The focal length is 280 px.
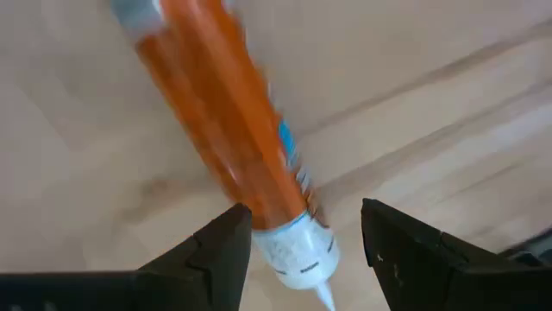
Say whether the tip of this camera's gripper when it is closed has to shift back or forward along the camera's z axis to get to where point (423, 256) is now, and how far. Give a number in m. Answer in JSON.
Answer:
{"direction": "back", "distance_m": 0.043}

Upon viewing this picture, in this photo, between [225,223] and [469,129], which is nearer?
[225,223]

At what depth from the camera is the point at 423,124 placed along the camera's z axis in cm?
23.1

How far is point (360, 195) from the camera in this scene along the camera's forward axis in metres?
0.24

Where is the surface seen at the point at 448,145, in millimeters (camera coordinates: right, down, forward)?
(151, -11, 247)

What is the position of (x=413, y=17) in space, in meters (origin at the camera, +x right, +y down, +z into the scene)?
(0.096, -0.099, 0.196)

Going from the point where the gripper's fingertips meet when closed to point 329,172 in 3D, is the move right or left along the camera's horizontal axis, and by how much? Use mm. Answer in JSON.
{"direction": "right", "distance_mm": 30}

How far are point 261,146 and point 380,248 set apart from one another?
0.08m

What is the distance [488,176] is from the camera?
0.916 ft

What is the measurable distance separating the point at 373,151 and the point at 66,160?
8.35 inches

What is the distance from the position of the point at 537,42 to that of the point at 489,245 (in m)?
0.22

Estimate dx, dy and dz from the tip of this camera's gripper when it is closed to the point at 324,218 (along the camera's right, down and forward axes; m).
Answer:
(0.029, 0.031, 0.125)

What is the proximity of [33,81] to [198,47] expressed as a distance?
0.10 metres

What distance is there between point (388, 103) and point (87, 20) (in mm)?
199

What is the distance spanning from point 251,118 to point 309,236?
0.08 metres

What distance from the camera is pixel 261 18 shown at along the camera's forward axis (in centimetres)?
16.7

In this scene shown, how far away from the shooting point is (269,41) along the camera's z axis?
173mm

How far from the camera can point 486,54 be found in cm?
22.5

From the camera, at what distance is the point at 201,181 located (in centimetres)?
19.3

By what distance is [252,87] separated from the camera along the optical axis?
0.13 metres

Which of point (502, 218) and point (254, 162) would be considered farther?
point (502, 218)

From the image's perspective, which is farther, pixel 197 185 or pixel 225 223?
pixel 197 185

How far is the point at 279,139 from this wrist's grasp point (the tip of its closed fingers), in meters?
0.05

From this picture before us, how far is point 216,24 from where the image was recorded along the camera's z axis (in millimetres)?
119

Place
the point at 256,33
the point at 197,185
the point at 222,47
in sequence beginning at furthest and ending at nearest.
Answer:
the point at 197,185 → the point at 256,33 → the point at 222,47

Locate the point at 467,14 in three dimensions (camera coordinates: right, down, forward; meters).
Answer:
(0.142, -0.108, 0.207)

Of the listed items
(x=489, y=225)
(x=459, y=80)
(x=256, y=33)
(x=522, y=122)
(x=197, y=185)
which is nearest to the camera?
(x=256, y=33)
